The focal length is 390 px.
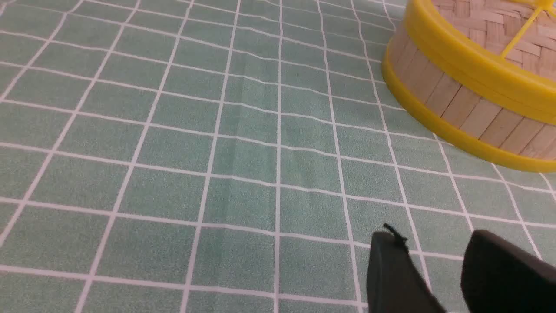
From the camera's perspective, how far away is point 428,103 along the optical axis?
35.3 cm

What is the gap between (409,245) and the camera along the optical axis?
263 mm

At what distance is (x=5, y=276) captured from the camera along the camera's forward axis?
0.19 m

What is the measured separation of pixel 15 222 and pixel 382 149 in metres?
0.26

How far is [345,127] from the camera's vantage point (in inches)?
13.15

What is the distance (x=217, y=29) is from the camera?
39.7 centimetres

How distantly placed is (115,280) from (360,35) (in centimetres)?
37.3

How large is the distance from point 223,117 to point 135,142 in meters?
0.07

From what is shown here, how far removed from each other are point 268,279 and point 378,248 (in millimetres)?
130

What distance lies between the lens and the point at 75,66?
0.31 meters

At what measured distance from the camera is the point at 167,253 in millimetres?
220

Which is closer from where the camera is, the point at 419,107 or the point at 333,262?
the point at 333,262

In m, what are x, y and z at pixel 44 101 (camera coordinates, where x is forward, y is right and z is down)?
(0.277, -0.165, -0.042)

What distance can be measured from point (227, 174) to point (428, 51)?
20.7 centimetres

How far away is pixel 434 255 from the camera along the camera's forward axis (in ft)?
0.86

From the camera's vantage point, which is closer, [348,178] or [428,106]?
[348,178]

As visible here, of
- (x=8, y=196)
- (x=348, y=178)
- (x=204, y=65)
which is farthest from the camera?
(x=204, y=65)

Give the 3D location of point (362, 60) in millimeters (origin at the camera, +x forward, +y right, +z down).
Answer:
(419, 88, -108)

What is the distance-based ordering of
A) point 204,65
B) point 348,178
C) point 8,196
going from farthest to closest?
point 204,65 > point 348,178 > point 8,196

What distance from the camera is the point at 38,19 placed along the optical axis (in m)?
0.34

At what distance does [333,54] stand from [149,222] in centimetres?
27.2

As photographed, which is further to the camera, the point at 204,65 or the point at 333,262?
the point at 204,65

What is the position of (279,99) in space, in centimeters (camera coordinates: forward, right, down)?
(33.9, -0.1, -5.3)
